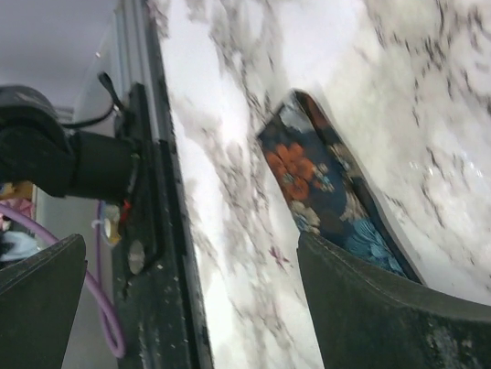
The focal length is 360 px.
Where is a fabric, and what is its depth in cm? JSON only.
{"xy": [324, 187], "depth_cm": 15.1}
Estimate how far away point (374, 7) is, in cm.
16.0
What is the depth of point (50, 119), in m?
0.28
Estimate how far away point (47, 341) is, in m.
0.11
